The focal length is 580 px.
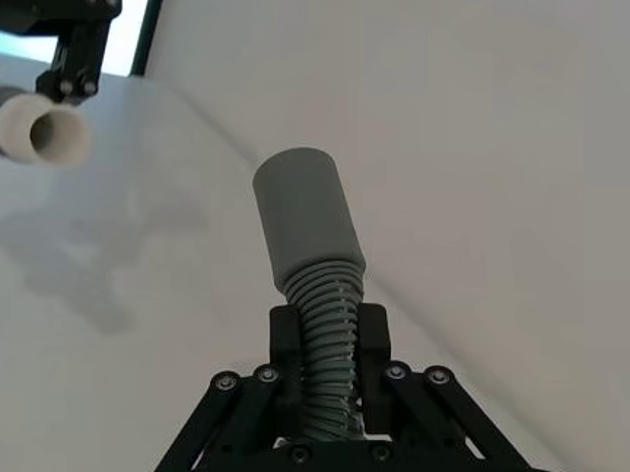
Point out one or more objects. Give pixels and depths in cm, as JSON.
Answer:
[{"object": "socket cuff", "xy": [306, 214], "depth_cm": 18.0}]

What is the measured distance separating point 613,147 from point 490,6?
163mm

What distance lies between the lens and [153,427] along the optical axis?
0.330 metres

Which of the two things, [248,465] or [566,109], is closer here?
[248,465]

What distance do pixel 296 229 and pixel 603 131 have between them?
35.5 cm

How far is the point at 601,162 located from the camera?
1.444 ft

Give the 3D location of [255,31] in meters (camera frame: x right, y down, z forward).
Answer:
(-0.079, -0.274, 0.772)

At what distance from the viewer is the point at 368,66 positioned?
0.613m

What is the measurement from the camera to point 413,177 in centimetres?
57.4

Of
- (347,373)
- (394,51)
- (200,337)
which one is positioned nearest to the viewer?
(347,373)

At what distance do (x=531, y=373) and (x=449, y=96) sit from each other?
0.840 ft

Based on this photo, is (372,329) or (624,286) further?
(624,286)

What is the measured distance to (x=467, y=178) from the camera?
20.67 inches

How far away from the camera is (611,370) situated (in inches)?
16.72

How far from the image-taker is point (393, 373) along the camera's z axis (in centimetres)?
15.5

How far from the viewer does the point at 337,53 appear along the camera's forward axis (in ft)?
2.128

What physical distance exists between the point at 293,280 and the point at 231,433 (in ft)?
0.170

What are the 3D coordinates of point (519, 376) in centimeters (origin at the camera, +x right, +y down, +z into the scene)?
(17.5, 12.0, 48.7)
